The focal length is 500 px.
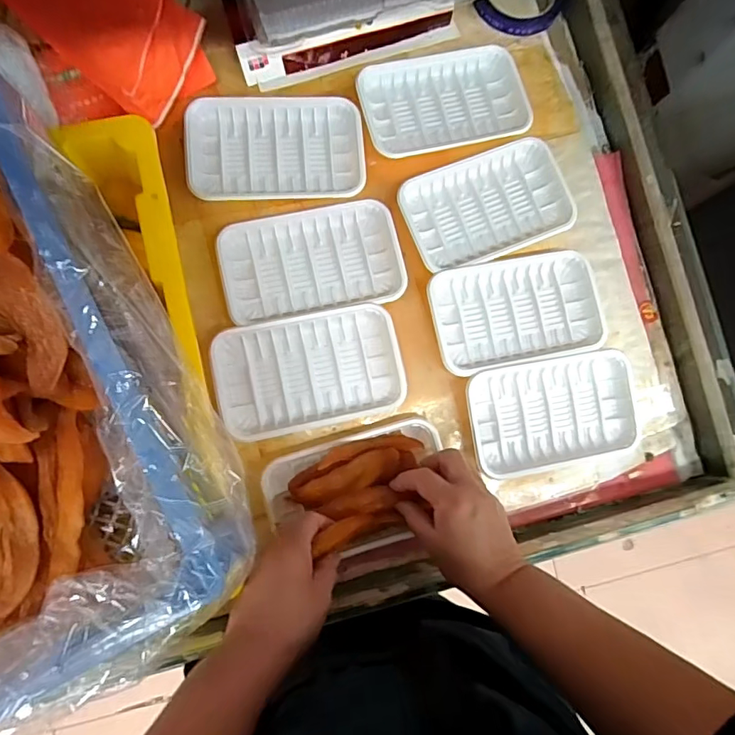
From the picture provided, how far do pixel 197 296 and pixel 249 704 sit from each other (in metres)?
0.359

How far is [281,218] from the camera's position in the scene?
50.4 cm

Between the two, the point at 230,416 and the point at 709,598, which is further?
the point at 709,598

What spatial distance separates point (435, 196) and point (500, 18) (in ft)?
0.772

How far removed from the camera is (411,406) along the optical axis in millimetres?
509

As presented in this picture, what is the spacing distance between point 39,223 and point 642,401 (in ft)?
1.770

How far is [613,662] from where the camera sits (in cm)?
29.2

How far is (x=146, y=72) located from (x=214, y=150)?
0.091 metres

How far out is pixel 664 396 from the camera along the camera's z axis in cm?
52.4

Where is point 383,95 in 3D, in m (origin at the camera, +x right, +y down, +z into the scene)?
(0.017, -0.286, 0.527)

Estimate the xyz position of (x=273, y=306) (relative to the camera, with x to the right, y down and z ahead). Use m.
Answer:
(-0.095, -0.062, 0.503)

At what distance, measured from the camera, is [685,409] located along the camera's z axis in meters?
0.525

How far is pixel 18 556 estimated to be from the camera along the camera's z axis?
1.096 feet

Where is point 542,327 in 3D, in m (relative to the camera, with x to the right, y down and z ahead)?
(0.179, -0.041, 0.512)

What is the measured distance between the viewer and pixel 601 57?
0.549 meters

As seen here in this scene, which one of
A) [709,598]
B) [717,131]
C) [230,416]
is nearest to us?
[230,416]

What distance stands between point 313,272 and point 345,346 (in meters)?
0.083

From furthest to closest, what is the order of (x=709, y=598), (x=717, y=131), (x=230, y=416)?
(x=709, y=598) → (x=717, y=131) → (x=230, y=416)

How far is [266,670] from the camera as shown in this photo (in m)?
0.321

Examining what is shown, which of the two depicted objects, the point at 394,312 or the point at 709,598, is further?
the point at 709,598

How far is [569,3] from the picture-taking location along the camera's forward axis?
1.847 ft

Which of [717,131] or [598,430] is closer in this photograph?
[598,430]

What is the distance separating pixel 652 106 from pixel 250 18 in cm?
110.2
